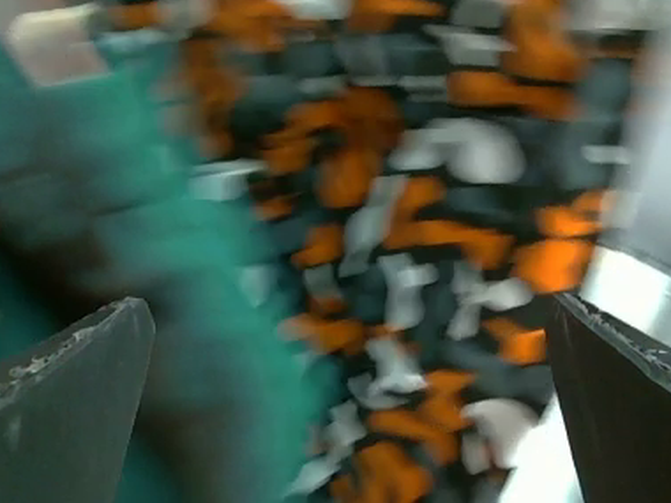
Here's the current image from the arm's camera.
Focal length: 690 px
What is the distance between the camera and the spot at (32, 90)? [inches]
11.6

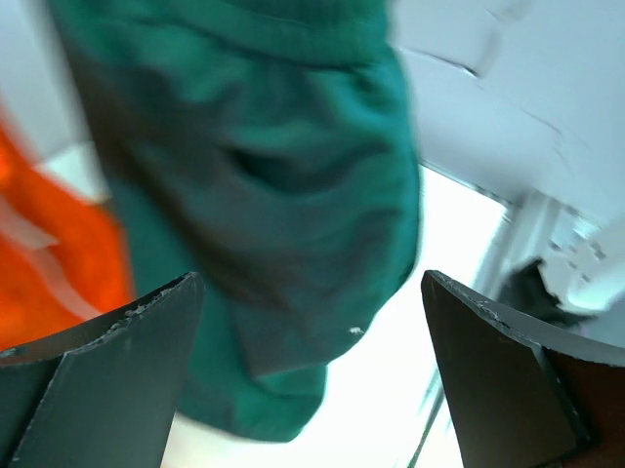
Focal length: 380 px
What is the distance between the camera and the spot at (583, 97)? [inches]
22.2

